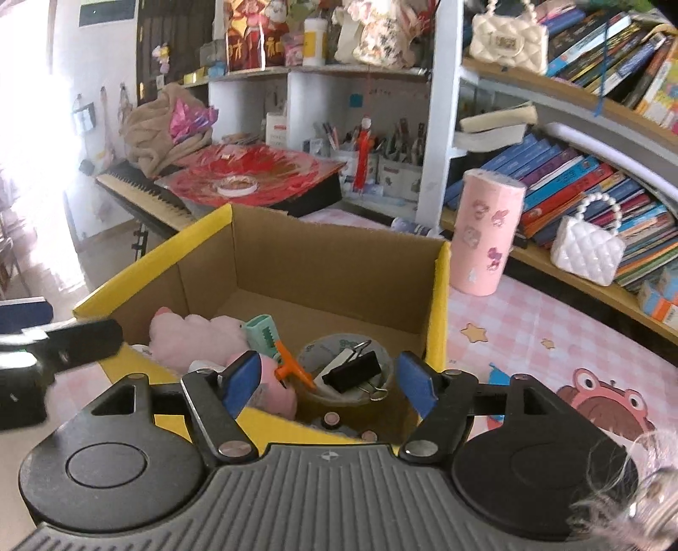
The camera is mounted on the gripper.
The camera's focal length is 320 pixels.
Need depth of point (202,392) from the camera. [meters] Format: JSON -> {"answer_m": 0.079}
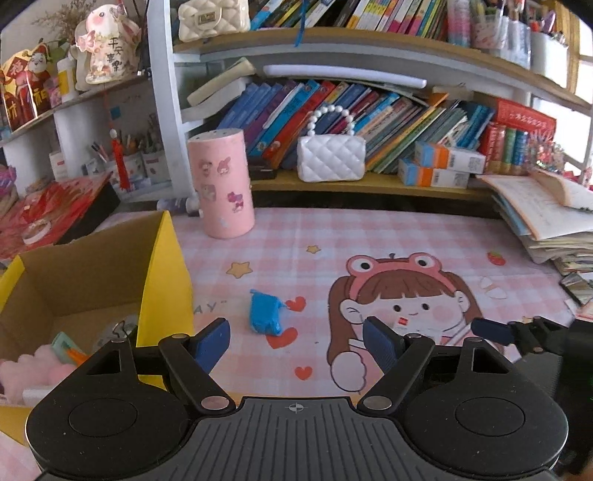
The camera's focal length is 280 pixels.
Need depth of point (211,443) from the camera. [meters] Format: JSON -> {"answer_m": 0.046}
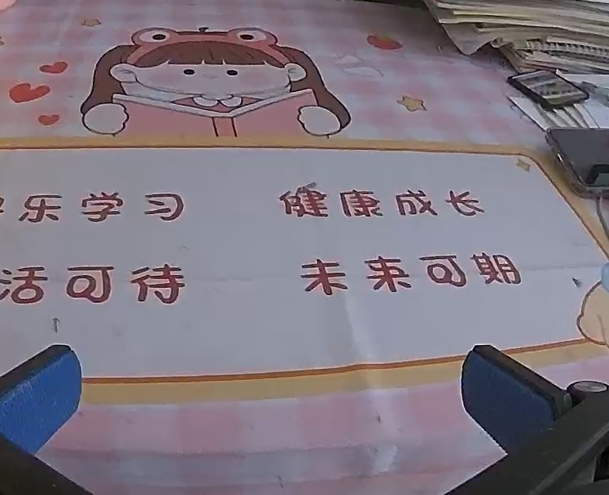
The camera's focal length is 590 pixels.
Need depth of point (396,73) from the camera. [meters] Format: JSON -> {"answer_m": 0.536}
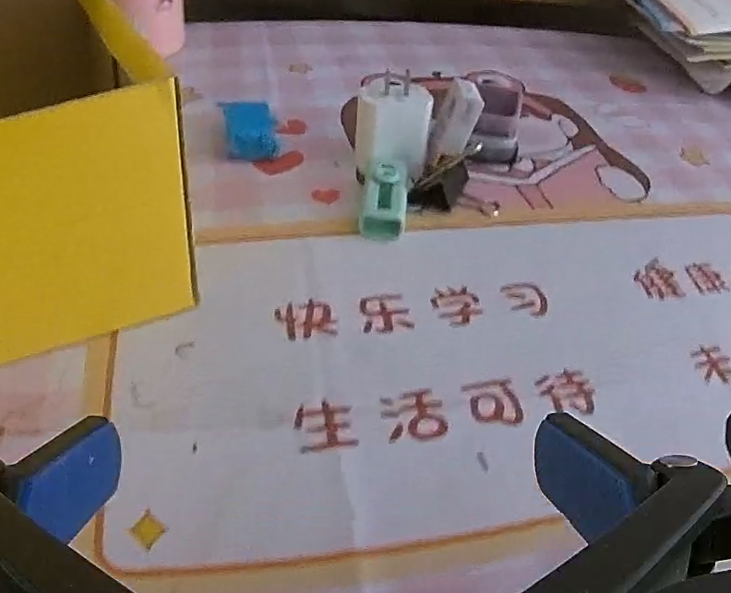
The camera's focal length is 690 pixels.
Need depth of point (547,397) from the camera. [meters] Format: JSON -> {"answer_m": 0.297}
